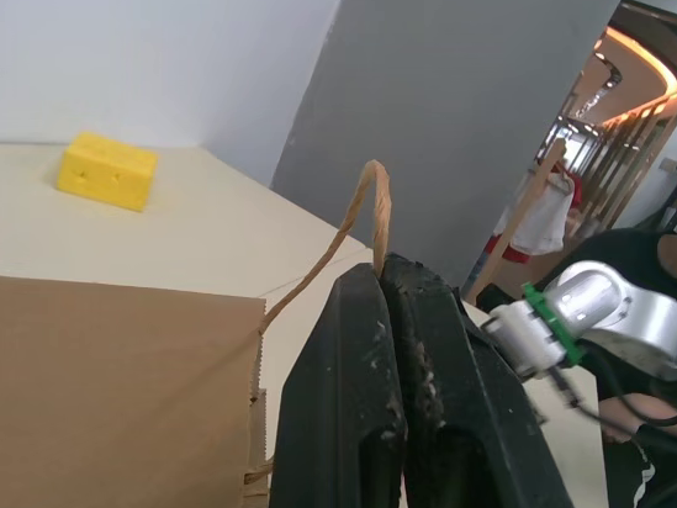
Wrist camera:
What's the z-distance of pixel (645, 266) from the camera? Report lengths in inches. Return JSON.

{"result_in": 34.9}

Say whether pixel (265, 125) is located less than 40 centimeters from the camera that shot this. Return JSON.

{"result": false}

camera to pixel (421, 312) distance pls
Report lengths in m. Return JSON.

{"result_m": 0.070}

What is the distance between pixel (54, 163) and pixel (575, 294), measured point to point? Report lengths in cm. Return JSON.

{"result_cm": 58.4}

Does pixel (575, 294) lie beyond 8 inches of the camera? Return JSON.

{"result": true}

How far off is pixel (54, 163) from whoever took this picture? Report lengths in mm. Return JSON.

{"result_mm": 584}

